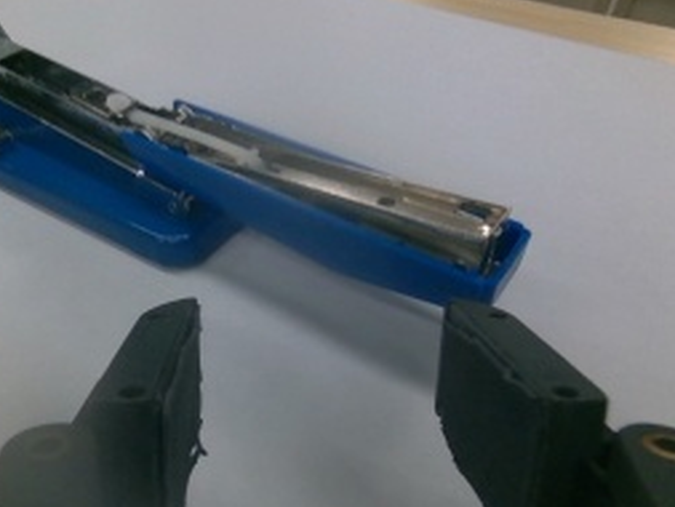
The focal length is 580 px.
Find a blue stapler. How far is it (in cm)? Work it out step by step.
Position in the image: (161, 177)
Edges: (186, 266), (239, 123)
Apparent size = sqrt((239 - 186)^2 + (266 - 123)^2) = 153 px
Actual size: about 4.4 cm
Distance from the camera = focal length * actual size / apparent size = 580 * 4.4 / 153 = 16.7 cm
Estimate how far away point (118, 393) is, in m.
0.07
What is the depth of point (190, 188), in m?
0.17
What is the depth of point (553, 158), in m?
0.21
